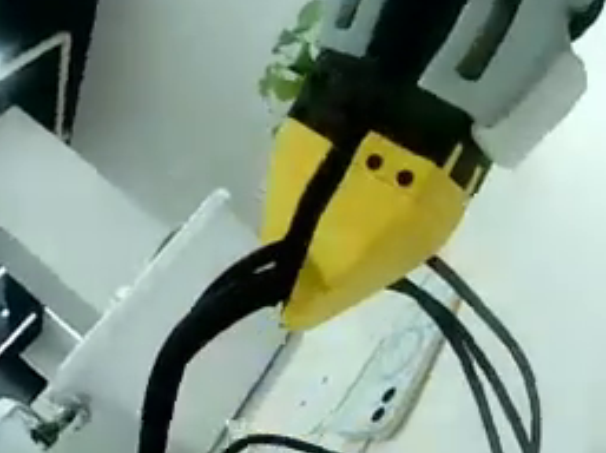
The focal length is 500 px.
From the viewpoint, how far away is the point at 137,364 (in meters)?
0.63

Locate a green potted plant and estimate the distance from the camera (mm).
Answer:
(288,71), 894 mm

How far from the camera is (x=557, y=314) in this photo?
283mm

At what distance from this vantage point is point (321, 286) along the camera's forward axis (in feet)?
0.38

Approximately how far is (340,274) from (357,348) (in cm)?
43.6

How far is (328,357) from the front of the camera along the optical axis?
582 millimetres

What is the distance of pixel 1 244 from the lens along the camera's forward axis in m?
2.77

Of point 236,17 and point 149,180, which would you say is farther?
point 149,180

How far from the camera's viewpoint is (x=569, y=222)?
33.5 cm

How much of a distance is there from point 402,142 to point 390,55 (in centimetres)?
2.8

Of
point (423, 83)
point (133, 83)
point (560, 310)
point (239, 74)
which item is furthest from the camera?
point (133, 83)

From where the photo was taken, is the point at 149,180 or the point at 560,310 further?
the point at 149,180

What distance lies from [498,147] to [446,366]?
0.29 meters

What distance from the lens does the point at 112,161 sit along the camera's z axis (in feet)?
14.22

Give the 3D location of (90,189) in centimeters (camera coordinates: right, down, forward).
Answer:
(-135.8, -24.5, 299.4)

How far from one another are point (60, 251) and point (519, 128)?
117.63 inches

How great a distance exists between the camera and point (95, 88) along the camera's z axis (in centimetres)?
378.4

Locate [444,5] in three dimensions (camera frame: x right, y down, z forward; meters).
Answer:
(0.041, -0.057, 0.121)
